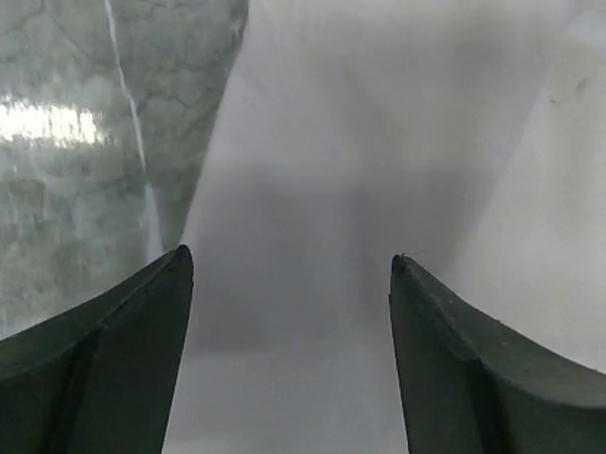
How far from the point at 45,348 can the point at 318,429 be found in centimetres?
12.6

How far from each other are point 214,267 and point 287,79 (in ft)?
0.197

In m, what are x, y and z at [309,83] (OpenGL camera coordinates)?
(0.002, 0.043, -0.169)

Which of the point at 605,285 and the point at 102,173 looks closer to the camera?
the point at 102,173

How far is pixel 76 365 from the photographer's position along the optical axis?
8.2cm

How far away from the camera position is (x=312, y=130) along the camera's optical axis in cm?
17.2

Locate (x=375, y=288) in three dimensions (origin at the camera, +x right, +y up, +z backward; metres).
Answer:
(0.023, -0.020, -0.186)

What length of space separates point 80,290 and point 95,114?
0.050 metres

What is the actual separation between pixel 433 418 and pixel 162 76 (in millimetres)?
114

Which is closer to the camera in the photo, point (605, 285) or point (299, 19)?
point (299, 19)

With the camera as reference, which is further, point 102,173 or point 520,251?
point 520,251

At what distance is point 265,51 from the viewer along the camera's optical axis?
0.164m

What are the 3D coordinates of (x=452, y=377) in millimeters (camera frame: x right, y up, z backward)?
(23, -23, -87)

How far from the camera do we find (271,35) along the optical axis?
0.537ft

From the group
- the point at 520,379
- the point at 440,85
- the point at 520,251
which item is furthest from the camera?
the point at 520,251

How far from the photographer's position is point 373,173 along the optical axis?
0.178m

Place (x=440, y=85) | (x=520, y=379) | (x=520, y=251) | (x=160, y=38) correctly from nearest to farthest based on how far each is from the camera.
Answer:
1. (x=520, y=379)
2. (x=160, y=38)
3. (x=440, y=85)
4. (x=520, y=251)

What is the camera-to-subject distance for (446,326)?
0.097 meters

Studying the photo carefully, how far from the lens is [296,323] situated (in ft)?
0.599

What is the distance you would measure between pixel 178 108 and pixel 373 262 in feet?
0.253

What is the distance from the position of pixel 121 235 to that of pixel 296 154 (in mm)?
56

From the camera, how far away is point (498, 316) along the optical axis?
0.659 ft

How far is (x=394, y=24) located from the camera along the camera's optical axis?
0.172 m
